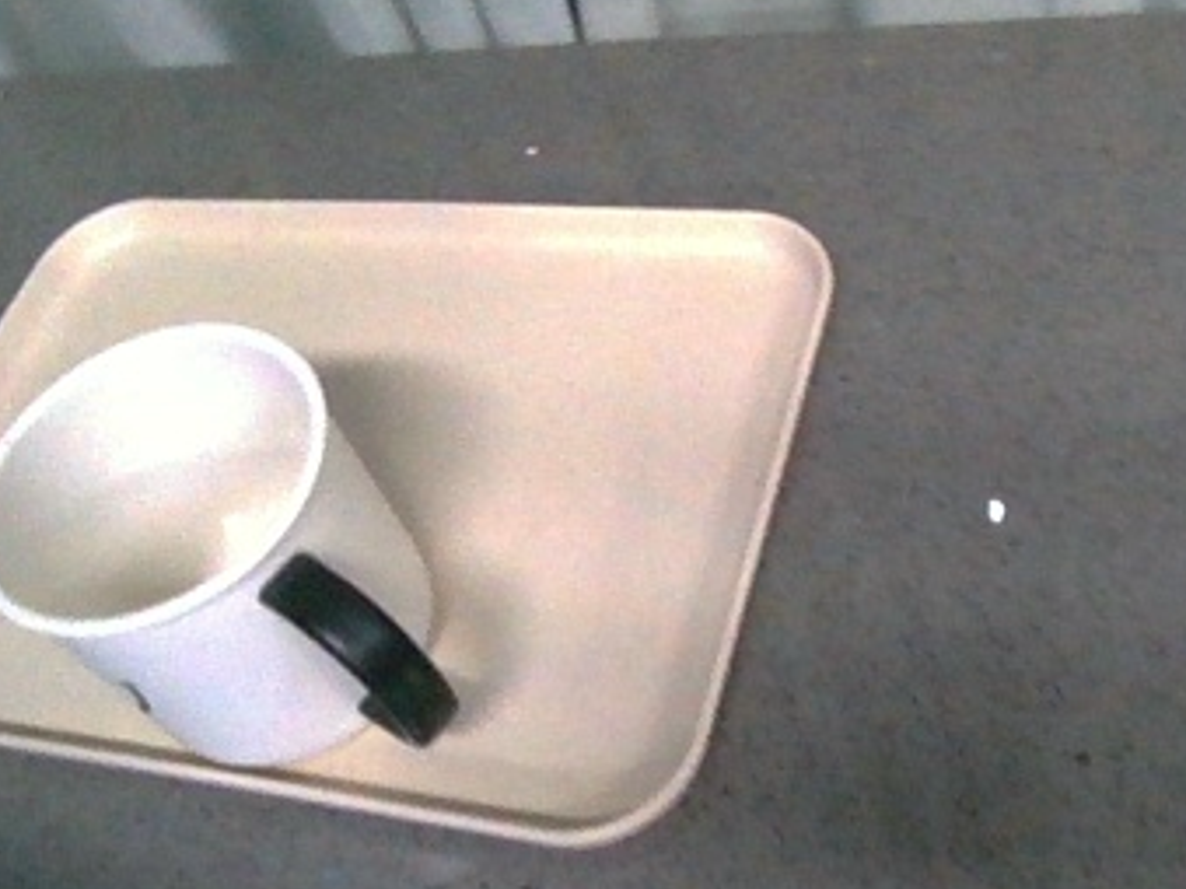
Operator: If the handle were knocked directly away from the mug, would it slide toward the left or right edge of the picture?
[1] right
[2] left
Robot: 1
Operator: If the image is cropped to the columns between its right edge and the handle's center, is the mug's center inside the crop?
[1] yes
[2] no
Robot: 2
